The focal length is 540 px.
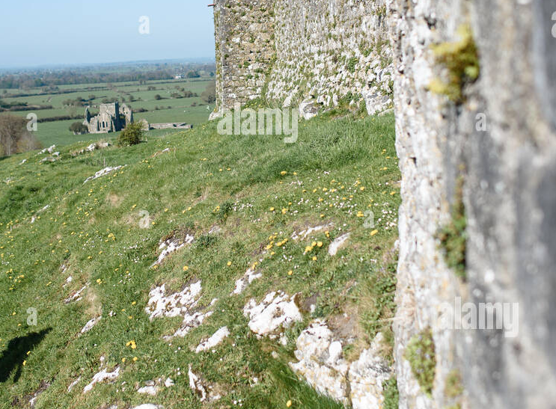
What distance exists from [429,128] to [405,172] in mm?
1005

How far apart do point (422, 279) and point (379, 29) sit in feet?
40.4

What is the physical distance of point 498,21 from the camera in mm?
2202

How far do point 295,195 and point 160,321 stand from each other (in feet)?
10.9

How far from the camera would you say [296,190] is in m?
10.4

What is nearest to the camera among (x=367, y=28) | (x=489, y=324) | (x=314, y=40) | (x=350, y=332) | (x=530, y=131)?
(x=530, y=131)

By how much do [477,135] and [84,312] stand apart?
910 cm

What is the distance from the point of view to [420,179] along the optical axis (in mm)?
3696

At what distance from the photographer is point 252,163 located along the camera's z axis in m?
13.0

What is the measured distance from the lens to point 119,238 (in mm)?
12351

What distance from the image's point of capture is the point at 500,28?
2.19 m

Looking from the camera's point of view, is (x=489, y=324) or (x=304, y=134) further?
(x=304, y=134)

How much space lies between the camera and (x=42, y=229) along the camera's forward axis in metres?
15.3

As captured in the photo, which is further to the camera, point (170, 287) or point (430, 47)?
point (170, 287)

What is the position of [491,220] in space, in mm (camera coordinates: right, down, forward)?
(935, 66, 2407)

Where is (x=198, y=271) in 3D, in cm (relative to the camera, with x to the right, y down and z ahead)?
(-135, 111, 913)

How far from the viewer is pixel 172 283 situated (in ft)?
30.8

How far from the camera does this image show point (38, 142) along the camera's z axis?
209ft

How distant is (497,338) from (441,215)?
3.06 feet

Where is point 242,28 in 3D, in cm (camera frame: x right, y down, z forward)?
(-165, -830, 2445)

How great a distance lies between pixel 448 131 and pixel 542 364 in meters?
1.36

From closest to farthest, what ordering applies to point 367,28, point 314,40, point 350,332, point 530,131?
1. point 530,131
2. point 350,332
3. point 367,28
4. point 314,40
